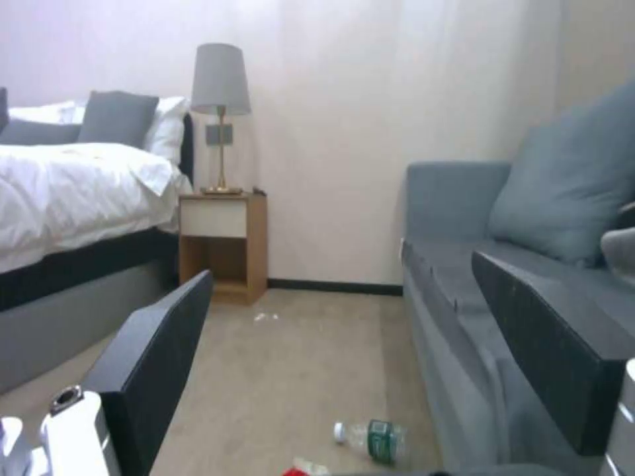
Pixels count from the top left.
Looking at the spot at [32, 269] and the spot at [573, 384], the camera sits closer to the spot at [573, 384].
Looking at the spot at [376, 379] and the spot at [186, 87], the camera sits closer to the spot at [376, 379].
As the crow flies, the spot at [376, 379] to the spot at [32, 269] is 1134mm.
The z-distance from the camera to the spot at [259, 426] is 853mm.
